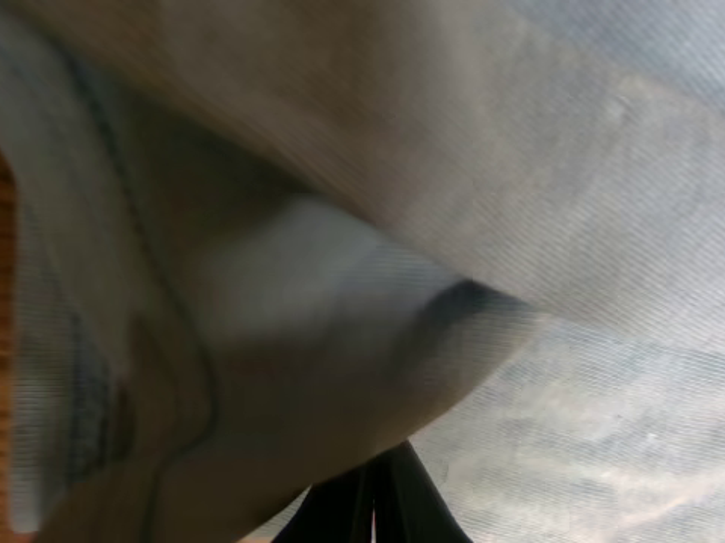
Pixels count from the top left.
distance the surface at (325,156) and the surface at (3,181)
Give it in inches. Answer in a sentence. The distance from the surface at (325,156) to the surface at (3,181) is 1.9 inches.
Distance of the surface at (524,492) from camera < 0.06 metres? No
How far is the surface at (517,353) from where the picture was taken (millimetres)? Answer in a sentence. Measured from the camera, the surface at (517,353) is 94 millimetres away.
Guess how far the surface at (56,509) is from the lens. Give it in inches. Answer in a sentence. Looking through the camera, the surface at (56,509) is about 4.1 inches away.
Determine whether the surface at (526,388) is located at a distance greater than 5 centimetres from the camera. Yes
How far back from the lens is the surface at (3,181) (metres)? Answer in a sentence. The range from the camera to the surface at (3,181) is 0.076 metres.
